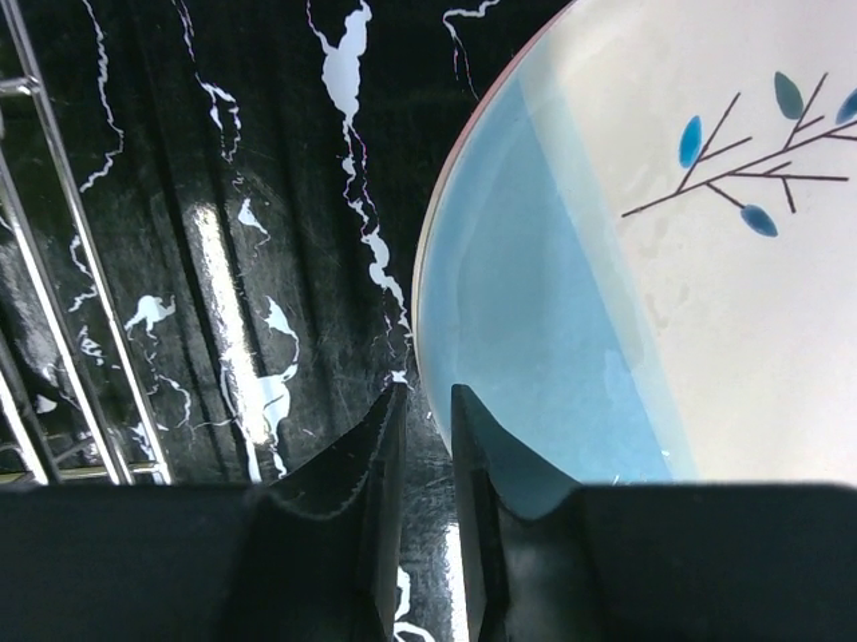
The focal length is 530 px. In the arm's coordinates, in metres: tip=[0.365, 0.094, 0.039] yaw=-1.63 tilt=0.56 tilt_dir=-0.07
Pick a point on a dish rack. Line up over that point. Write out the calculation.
Dish rack: pixel (31, 444)
Spot straight below the gripper: (427, 373)
Error right in the image ≈ -0.144 m
Error up in the image ≈ -0.033 m
Image right, in the arm's axes = (cos(yaw), sin(yaw)) = (cos(-1.63), sin(-1.63)) = (-0.059, -0.998)
Image up, in the arm's axes = (-sin(yaw), cos(yaw)) = (0.998, -0.059)
Move = error right · image right + error up · image up = -0.144 · (-0.059, -0.998) + (-0.033) · (0.998, -0.059) = (-0.024, 0.146) m
New position = tip + move = (0.365, 0.094) + (-0.024, 0.146) = (0.341, 0.240) m
Distance to move = √((-0.024)² + 0.146²) = 0.148 m
Lined up before moving (within 0.02 m)? 0.148 ≥ 0.02, so no
